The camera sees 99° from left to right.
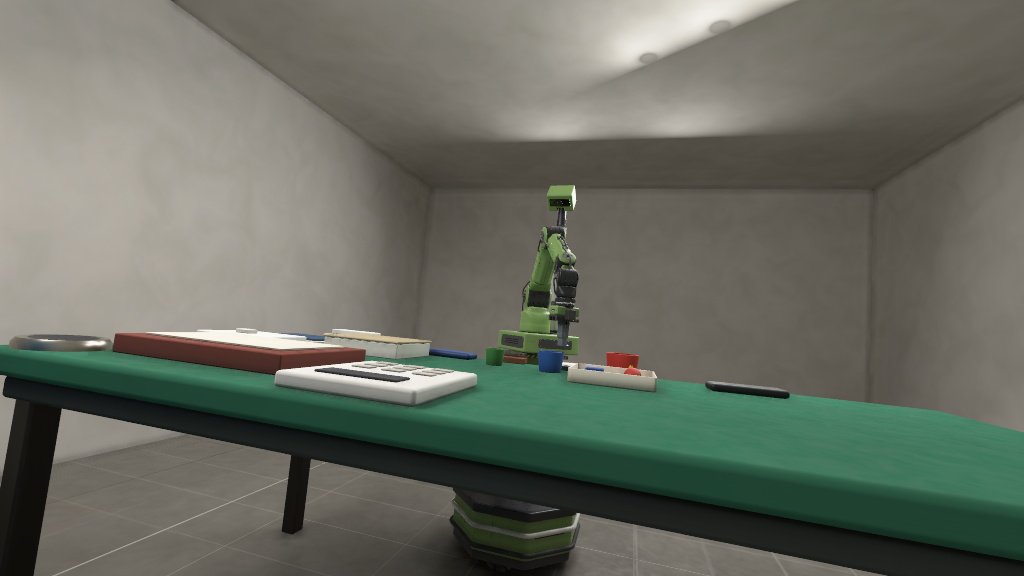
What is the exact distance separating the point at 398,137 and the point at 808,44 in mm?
3440

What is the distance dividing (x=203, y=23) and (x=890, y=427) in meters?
3.977

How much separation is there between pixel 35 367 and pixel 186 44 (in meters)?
2.748

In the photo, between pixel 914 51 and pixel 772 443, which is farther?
pixel 914 51

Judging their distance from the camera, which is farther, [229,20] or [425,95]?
[425,95]

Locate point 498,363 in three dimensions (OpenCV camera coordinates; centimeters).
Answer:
(-4.7, 26.0, 150.9)

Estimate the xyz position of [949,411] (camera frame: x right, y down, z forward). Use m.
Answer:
(3.357, 0.948, 3.361)

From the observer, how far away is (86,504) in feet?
6.151

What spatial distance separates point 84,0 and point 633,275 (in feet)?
16.107

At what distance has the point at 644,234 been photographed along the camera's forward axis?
17.259 feet

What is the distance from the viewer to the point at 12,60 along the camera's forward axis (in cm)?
202.2

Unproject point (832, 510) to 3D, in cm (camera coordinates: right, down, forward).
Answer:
(38.0, 26.4, 51.9)

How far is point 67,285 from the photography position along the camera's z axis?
2.270 m

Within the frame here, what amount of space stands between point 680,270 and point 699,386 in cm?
396.3

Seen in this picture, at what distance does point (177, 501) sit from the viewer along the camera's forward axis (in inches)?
77.76

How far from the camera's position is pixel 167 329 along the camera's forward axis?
2772 millimetres

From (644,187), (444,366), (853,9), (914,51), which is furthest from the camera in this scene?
(644,187)

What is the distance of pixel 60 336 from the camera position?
1.039m

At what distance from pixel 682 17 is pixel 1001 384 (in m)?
3.180

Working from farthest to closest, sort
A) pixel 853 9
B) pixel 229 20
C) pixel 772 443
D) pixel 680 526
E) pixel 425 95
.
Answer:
pixel 425 95, pixel 229 20, pixel 853 9, pixel 772 443, pixel 680 526

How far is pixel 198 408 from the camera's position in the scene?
78.6 centimetres

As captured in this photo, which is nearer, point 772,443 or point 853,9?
point 772,443

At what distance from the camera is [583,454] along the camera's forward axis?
0.601 metres
